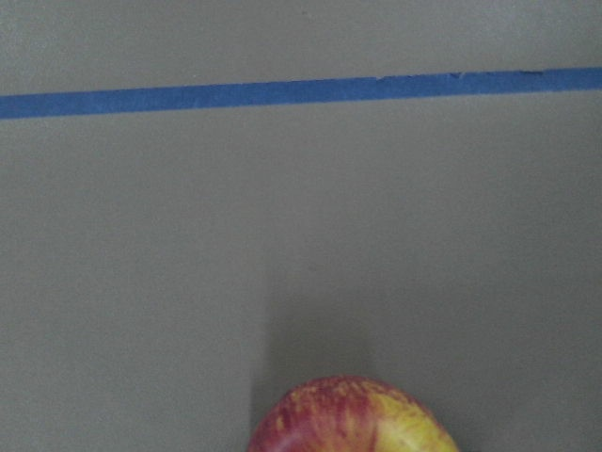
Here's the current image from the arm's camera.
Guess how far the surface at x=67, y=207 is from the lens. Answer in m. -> 0.176 m.
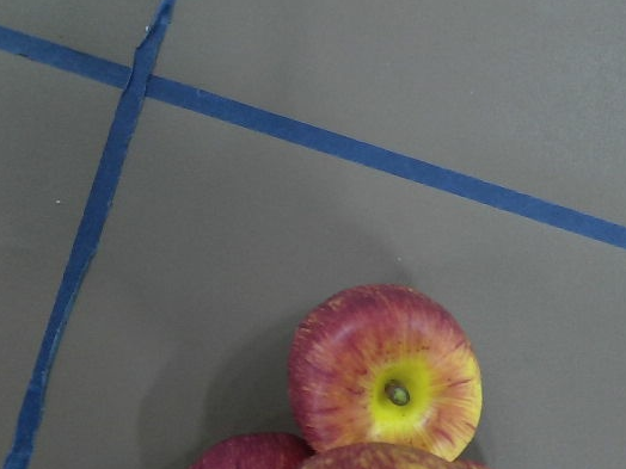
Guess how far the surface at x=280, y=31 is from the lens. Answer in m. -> 0.246 m.
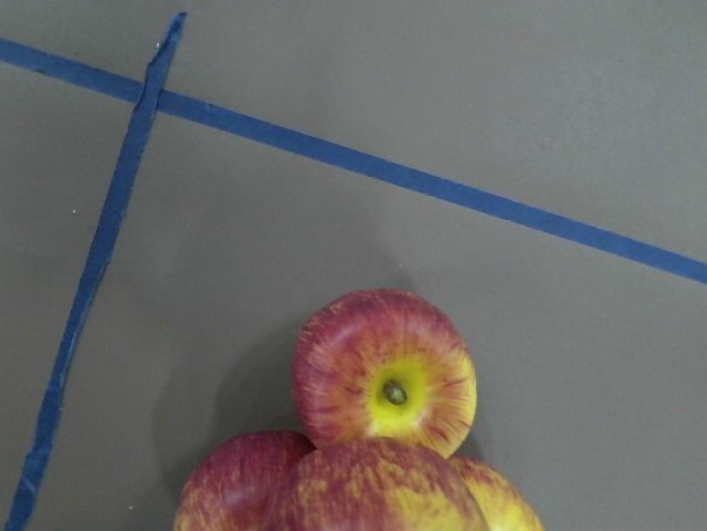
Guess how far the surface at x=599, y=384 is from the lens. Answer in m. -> 0.247 m.
